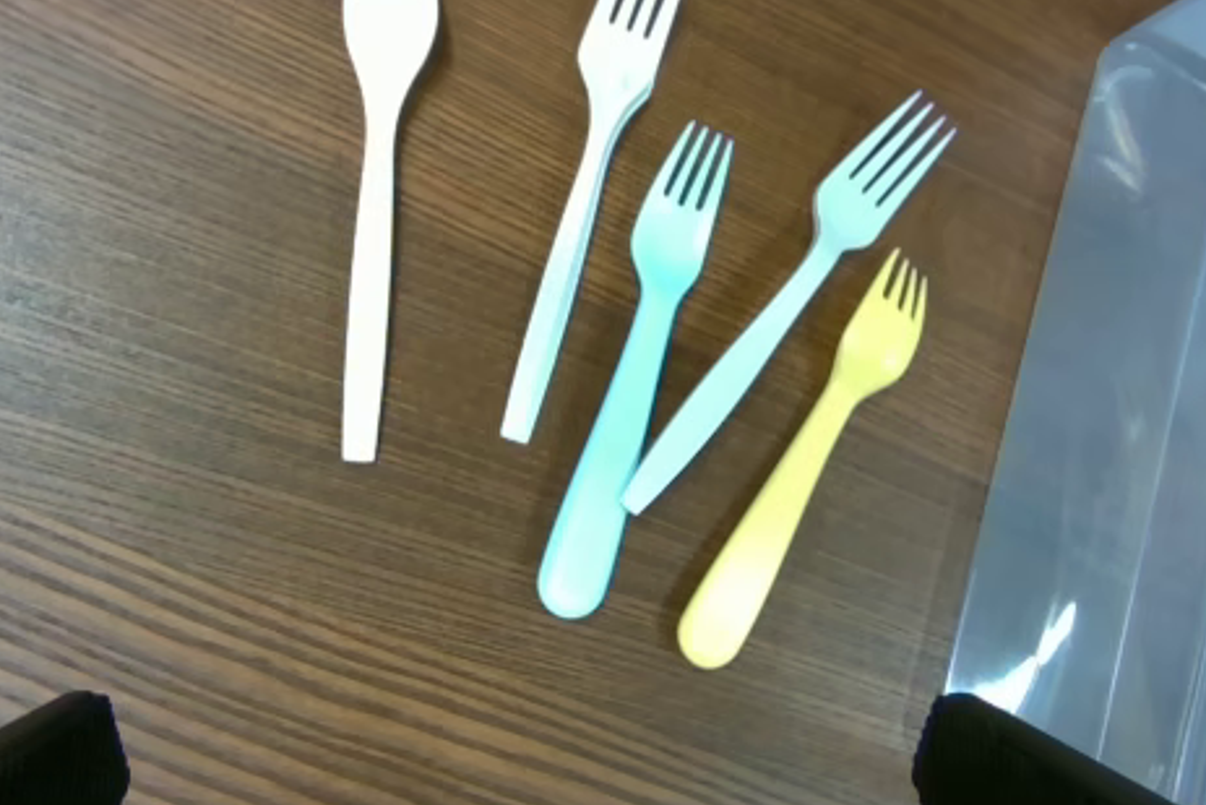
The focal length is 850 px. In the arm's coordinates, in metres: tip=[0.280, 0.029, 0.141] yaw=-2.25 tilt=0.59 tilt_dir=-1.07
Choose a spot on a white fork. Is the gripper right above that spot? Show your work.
White fork: at (397, 58)
Where the gripper would land: (391, 591)
Offset right in the picture ≈ -0.003 m
Offset up in the picture ≈ 0.156 m
Picture right, in the arm's axes = (cos(yaw), sin(yaw)) = (cos(-2.25), sin(-2.25)) = (-0.628, -0.778)
Picture up, in the arm's axes = (-sin(yaw), cos(yaw)) = (0.778, -0.628)
Move = offset right * picture right + offset up * picture up = -0.003 * (-0.628, -0.778) + 0.156 * (0.778, -0.628) = (0.123, -0.096) m
Goal = tip + move = (0.280, 0.029) + (0.123, -0.096) = (0.403, -0.067) m
Length of the move = sqrt(0.123^2 + (-0.096)^2) = 0.156 m
Lined up (within 0.02 m)? 0.156 >= 0.02, so no
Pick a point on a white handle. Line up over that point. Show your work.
White handle: at (738, 368)
Where the gripper would land: (391, 591)
Offset right in the picture ≈ 0.110 m
Offset up in the picture ≈ 0.069 m
Picture right, in the arm's axes = (cos(yaw), sin(yaw)) = (cos(-2.25), sin(-2.25)) = (-0.628, -0.778)
Picture up, in the arm's axes = (-sin(yaw), cos(yaw)) = (0.778, -0.628)
Move = offset right * picture right + offset up * picture up = 0.110 * (-0.628, -0.778) + 0.069 * (0.778, -0.628) = (-0.015, -0.129) m
Goal = tip + move = (0.280, 0.029) + (-0.015, -0.129) = (0.265, -0.100) m
Length of the move = sqrt((-0.015)^2 + (-0.129)^2) = 0.130 m
Lined up already (within 0.02 m)? 0.130 >= 0.02, so no
